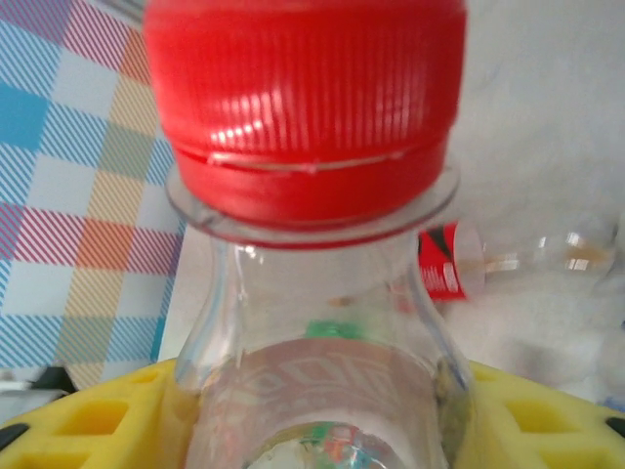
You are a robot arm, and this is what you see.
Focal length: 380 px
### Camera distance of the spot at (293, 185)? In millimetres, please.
~65 millimetres

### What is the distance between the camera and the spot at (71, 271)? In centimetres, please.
~65.4 centimetres

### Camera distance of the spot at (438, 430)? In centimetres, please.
~7.9 centimetres

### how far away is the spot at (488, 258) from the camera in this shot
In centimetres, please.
~35.2 centimetres

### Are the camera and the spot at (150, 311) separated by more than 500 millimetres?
yes

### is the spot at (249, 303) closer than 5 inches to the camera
yes

